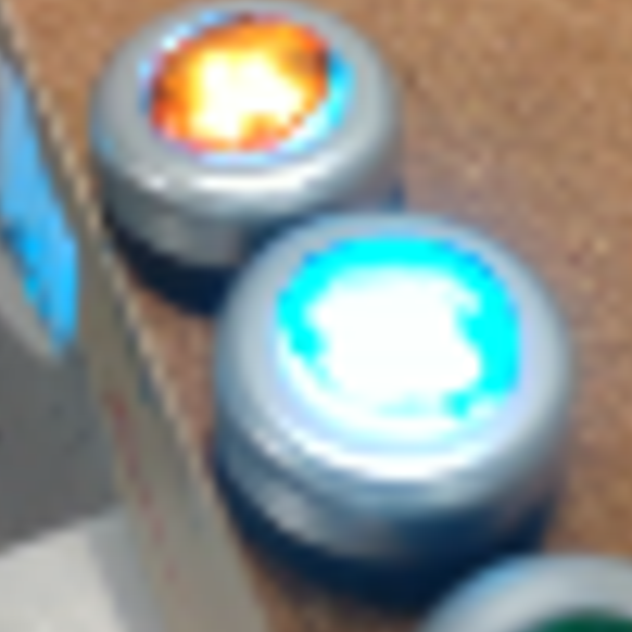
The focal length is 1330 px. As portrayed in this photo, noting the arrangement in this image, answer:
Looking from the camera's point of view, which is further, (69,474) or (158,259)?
(69,474)

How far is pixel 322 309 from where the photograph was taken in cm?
24.1

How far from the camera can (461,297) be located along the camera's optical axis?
24.4 centimetres

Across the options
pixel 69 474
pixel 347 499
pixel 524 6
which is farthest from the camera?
pixel 69 474

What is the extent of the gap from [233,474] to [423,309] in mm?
47

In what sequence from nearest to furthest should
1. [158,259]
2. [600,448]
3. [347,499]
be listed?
[347,499] → [600,448] → [158,259]

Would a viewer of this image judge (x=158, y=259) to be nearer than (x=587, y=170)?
Yes

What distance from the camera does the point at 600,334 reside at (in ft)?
0.955

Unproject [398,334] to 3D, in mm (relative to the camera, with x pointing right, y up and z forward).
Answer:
(15, -3, 238)

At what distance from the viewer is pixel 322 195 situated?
0.277 meters

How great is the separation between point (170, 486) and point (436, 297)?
0.150 meters

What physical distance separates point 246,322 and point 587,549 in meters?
0.080

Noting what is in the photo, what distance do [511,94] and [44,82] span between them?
0.398 feet

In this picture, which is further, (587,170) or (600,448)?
(587,170)

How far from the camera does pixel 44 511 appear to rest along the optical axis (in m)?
1.671

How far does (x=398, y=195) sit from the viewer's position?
0.997ft

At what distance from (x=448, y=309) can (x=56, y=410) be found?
1337 mm

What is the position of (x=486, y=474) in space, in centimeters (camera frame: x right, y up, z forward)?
(3.0, -2.7, 23.0)

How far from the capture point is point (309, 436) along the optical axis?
0.231 meters

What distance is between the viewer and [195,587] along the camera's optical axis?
0.417 m

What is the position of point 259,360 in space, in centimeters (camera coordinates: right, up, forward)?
(-1.0, -0.8, 24.0)

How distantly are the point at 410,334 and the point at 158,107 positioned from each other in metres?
0.083

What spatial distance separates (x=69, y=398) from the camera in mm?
1523
